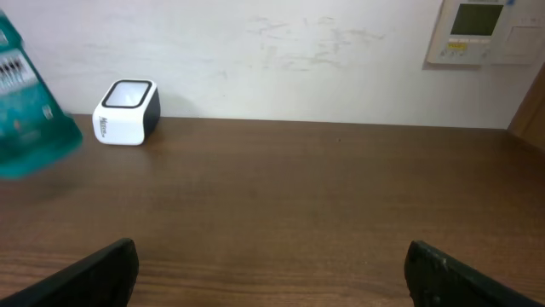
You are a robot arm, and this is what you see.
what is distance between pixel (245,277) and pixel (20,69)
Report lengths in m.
Approx. 0.269 m.

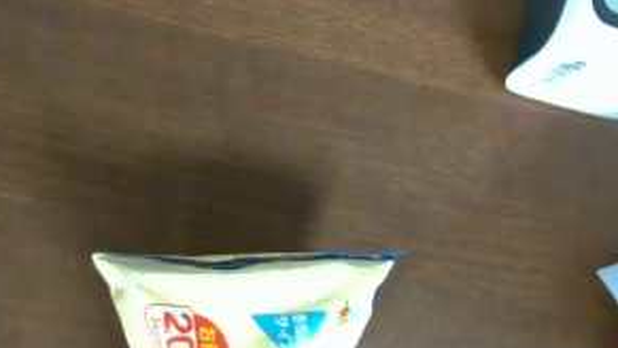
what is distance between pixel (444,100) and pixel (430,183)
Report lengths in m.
Approx. 0.046 m.

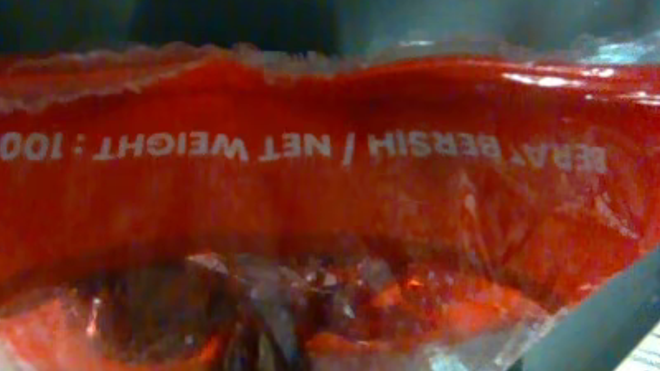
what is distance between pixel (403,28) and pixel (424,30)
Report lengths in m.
Approx. 0.004 m.

